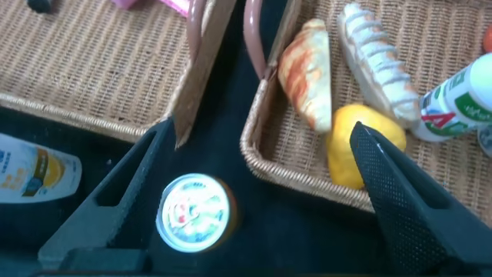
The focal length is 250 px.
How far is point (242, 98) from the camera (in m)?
0.318
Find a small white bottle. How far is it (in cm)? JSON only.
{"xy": [461, 104], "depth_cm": 20.5}
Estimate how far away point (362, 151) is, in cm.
11.7
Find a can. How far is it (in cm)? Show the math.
Position in the image: (194, 214)
Edges: (192, 174), (195, 252)
Apparent span = sqrt((195 - 192)^2 + (252 - 174)^2) = 78 px
True span ≈ 6.0 cm
Depth = focal length * true span / apparent span = 250 * 6.0 / 78 = 19.2 cm
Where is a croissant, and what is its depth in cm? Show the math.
Position in the image: (309, 73)
Edges: (278, 77), (330, 75)
Apparent span = sqrt((330 - 278)^2 + (77 - 75)^2) = 52 px
True span ≈ 5.2 cm
Depth = focal length * true span / apparent span = 250 * 5.2 / 52 = 25.0 cm
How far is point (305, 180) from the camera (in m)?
0.217
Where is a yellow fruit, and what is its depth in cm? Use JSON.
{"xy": [343, 160], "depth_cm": 23.4}
